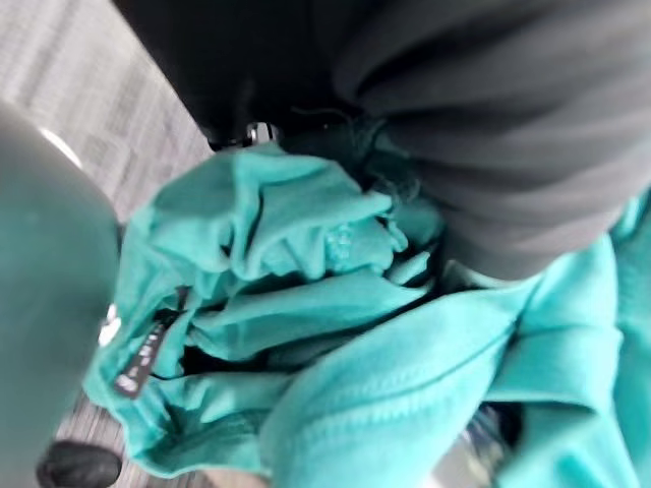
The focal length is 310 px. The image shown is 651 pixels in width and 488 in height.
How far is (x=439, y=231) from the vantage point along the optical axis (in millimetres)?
99

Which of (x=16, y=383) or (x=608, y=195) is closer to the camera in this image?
(x=608, y=195)

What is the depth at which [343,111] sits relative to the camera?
0.10 m

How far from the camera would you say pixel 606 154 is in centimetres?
6.6

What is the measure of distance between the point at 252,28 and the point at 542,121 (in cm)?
6.6

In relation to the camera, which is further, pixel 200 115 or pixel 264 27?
pixel 200 115

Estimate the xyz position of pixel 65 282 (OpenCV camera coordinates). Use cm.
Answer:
(-12.2, 1.3, 14.0)

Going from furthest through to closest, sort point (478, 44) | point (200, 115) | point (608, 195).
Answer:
1. point (200, 115)
2. point (608, 195)
3. point (478, 44)

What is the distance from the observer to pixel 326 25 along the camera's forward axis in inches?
2.58

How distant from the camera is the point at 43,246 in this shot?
133mm

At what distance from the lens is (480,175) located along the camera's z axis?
0.253ft

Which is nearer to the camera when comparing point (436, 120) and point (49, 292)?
point (436, 120)

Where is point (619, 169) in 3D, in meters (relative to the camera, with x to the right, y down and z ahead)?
(0.065, -0.019, 0.070)

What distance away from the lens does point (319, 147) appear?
10.4cm

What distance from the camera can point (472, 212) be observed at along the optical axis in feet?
0.29

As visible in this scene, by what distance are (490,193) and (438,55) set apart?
36 millimetres

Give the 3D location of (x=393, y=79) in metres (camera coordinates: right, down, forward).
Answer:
(0.013, -0.037, 0.065)

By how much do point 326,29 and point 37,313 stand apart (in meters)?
0.16

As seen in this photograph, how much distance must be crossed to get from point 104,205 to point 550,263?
183mm

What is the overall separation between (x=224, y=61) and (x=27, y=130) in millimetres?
128

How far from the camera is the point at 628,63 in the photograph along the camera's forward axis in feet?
0.17

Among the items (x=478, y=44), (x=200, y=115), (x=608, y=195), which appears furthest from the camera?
(x=200, y=115)

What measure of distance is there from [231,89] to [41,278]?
0.391 feet
